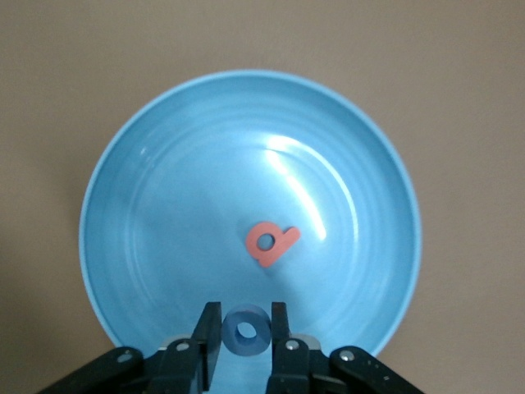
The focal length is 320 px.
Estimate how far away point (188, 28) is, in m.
0.21
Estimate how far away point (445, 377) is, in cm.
21.4
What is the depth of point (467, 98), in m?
0.21
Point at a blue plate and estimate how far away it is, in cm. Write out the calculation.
Position in the image: (234, 151)
Opposite edges: (82, 213), (417, 212)
Size in the image = √((417 - 82)² + (213 - 212)²) = 335 px
Real size ≈ 19.3 cm
Depth = focal length · real size / size in the image = 320 · 19.3 / 335 = 18.4 cm
